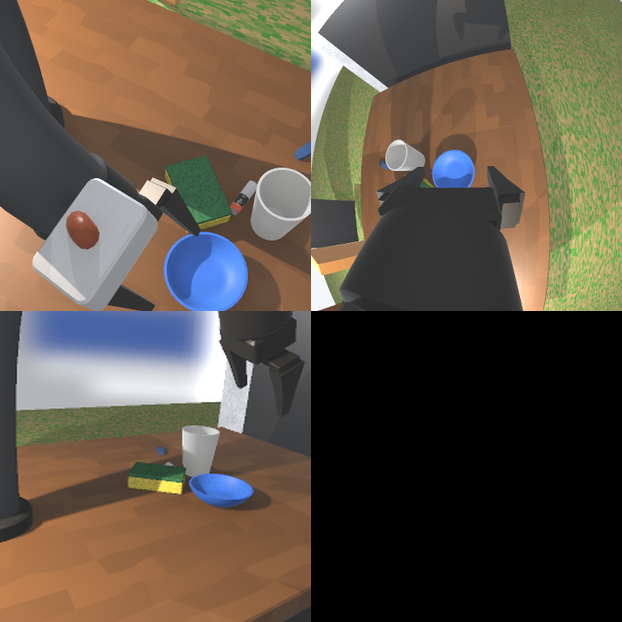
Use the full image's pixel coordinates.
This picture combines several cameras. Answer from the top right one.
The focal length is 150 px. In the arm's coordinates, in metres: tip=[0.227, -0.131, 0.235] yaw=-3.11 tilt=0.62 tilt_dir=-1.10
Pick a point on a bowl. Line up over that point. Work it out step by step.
Bowl: at (453, 170)
Where the gripper would land if lowered vertically: (485, 179)
Error right in the picture: about -0.072 m
Error up in the picture: about 0.022 m
Picture right, in the arm's axes = (cos(yaw), sin(yaw)) = (cos(-3.11), sin(-3.11)) = (-1.000, -0.032)
Picture up, in the arm's axes = (-sin(yaw), cos(yaw)) = (0.032, -1.000)
Move = error right * picture right + error up * picture up = -0.072 * (-1.000, -0.032) + 0.022 * (0.032, -1.000) = (0.073, -0.020) m
Target = tip + move = (0.227, -0.131) + (0.073, -0.020) = (0.300, -0.151) m
Length of the move = sqrt(0.073^2 + (-0.020)^2) = 0.076 m
Already lined up (within 0.02 m)? 0.076 >= 0.02, so no
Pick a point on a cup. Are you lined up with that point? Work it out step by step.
Cup: at (399, 155)
Where the gripper would land if lowered vertically: (485, 179)
Error right in the picture: about -0.198 m
Error up in the picture: about 0.056 m
Picture right, in the arm's axes = (cos(yaw), sin(yaw)) = (cos(-3.11), sin(-3.11)) = (-1.000, -0.032)
Picture up, in the arm's axes = (-sin(yaw), cos(yaw)) = (0.032, -1.000)
Move = error right * picture right + error up * picture up = -0.198 * (-1.000, -0.032) + 0.056 * (0.032, -1.000) = (0.200, -0.050) m
Target = tip + move = (0.227, -0.131) + (0.200, -0.050) = (0.427, -0.181) m
Length of the move = sqrt(0.200^2 + (-0.050)^2) = 0.206 m
Lined up (within 0.02 m)? 0.206 >= 0.02, so no
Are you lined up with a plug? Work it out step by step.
Plug: at (383, 164)
Where the gripper would land if lowered vertically: (485, 179)
Error right in the picture: about -0.301 m
Error up in the picture: about 0.045 m
Picture right, in the arm's axes = (cos(yaw), sin(yaw)) = (cos(-3.11), sin(-3.11)) = (-1.000, -0.032)
Picture up, in the arm's axes = (-sin(yaw), cos(yaw)) = (0.032, -1.000)
Move = error right * picture right + error up * picture up = -0.301 * (-1.000, -0.032) + 0.045 * (0.032, -1.000) = (0.302, -0.035) m
Target = tip + move = (0.227, -0.131) + (0.302, -0.035) = (0.529, -0.166) m
Length of the move = sqrt(0.302^2 + (-0.035)^2) = 0.304 m
Lined up (within 0.02 m)? 0.304 >= 0.02, so no
